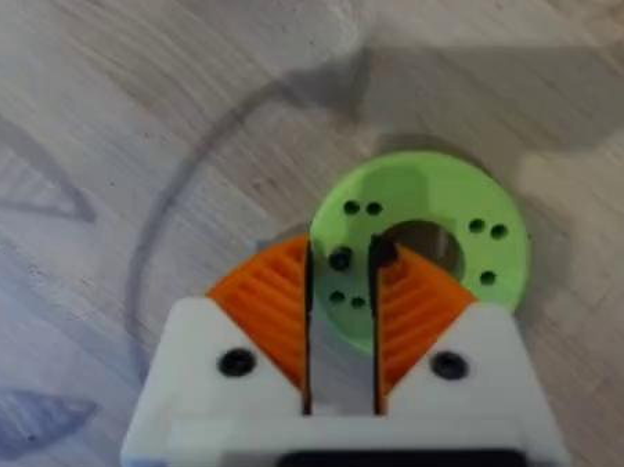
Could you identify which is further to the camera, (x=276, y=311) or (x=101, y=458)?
(x=101, y=458)

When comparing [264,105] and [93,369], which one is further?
[93,369]

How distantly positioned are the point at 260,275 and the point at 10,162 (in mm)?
134

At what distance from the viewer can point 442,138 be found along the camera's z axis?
20.2 centimetres

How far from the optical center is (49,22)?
0.686 ft

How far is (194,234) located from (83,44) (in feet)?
0.293

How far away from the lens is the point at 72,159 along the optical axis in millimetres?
224

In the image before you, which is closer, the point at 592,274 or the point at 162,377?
the point at 162,377

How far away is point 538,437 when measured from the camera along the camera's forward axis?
0.115 m

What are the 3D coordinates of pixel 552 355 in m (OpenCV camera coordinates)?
(0.107, 0.054, 0.221)

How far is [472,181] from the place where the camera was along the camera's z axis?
0.198 metres

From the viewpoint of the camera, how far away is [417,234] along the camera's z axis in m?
0.206

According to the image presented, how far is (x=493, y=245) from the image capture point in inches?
7.58

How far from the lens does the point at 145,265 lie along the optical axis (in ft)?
0.764

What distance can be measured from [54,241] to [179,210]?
0.202ft

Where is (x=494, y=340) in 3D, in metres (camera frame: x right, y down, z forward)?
(0.055, 0.032, 0.149)

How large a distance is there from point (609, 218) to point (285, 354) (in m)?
0.146
